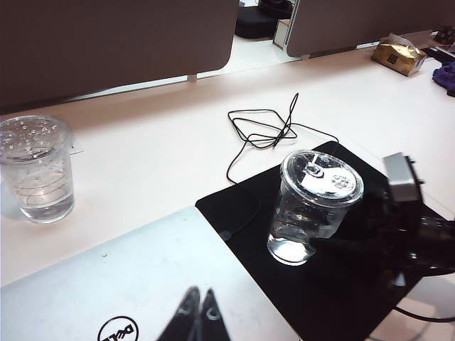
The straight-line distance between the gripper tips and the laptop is 0.328 meters.
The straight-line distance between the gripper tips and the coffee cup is 0.270 meters.
